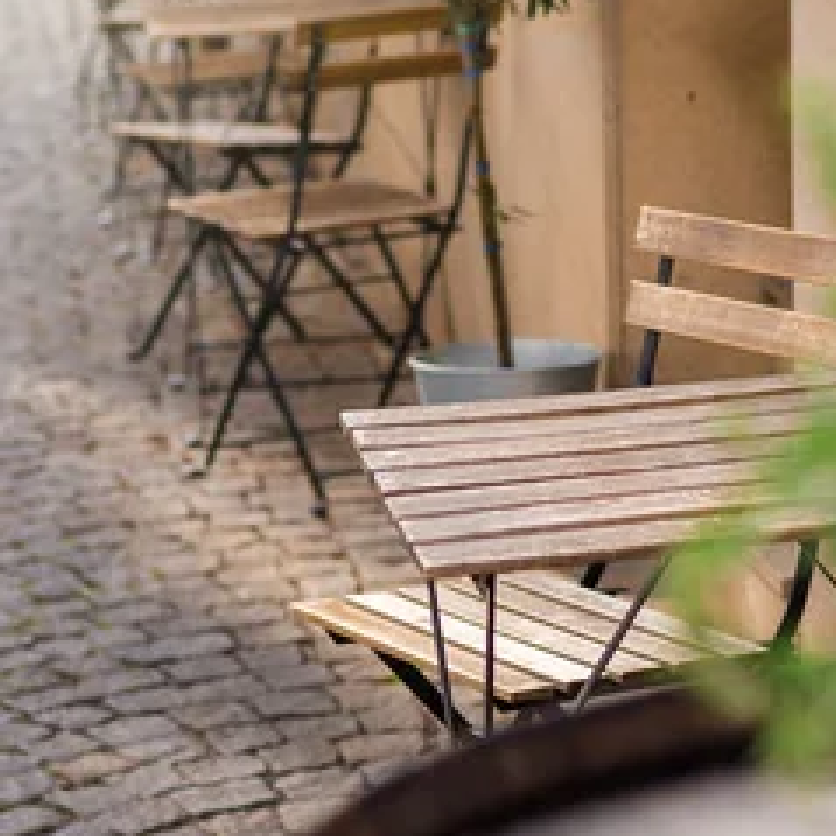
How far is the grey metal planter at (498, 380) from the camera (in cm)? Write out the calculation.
Endpoints: (412, 378), (601, 360)
Physical span: about 39.7 cm
Span in pixels = sqrt((601 - 412)^2 + (378 - 360)^2) = 190 px
Focal length: about 3180 px
Distance from the camera = focal length * physical span / span in pixels = 3180 * 39.7 / 190 = 664.5 cm
